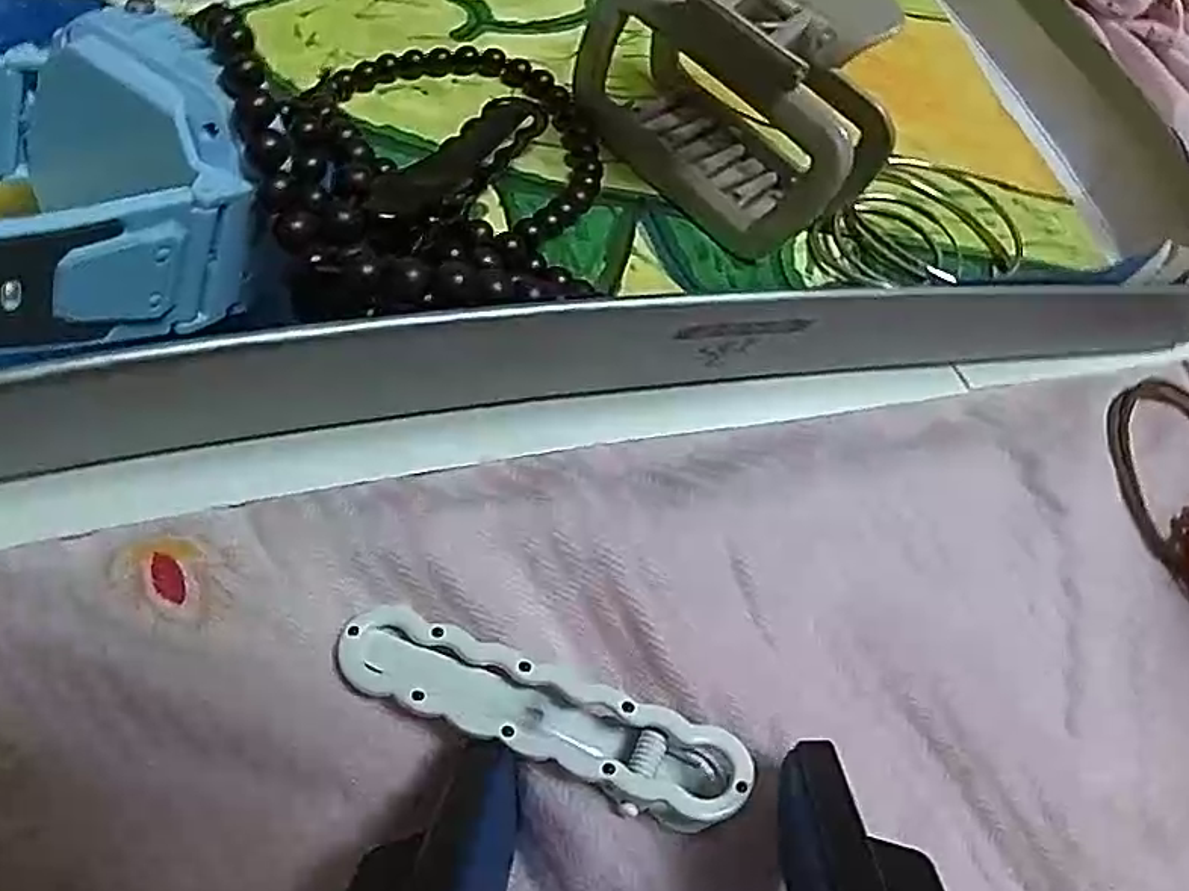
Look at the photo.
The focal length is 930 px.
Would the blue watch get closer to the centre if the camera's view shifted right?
no
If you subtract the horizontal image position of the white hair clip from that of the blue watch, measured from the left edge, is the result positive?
no
